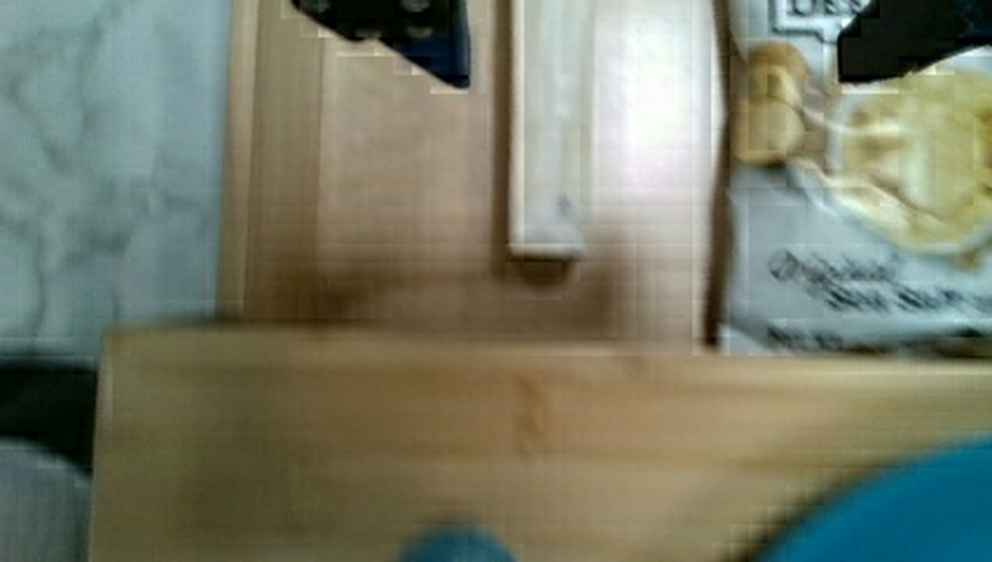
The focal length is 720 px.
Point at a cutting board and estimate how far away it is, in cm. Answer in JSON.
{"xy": [298, 443], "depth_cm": 19.6}
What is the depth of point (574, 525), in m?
0.197
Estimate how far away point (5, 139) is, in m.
0.326
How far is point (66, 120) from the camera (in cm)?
32.7
